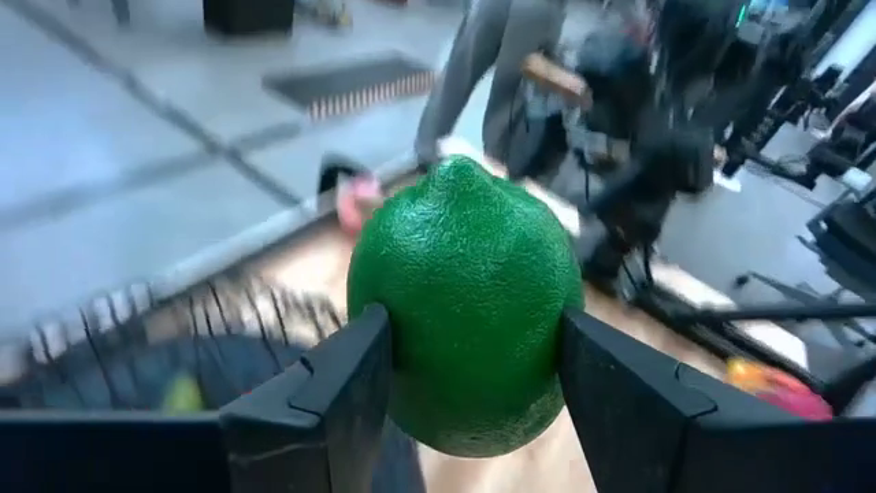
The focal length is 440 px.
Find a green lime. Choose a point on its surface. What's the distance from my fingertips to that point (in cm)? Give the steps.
Where the fingertips would meet: pixel (481, 327), depth ≈ 11.0 cm
Green lime: pixel (463, 322), depth ≈ 9.7 cm
Forward = object depth - fingertip depth = 9.7 - 11.0 = -1.3 cm
Right of the fingertips ≈ -0.5 cm
Down from the fingertips ≈ -0.3 cm
Total distance = √(forward² + right² + down²) = √((-1.3)² + (-0.5)² + (-0.3)²) = 1.4 cm
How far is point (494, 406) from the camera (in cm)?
9.9
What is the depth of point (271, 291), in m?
0.539
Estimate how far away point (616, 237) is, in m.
0.683
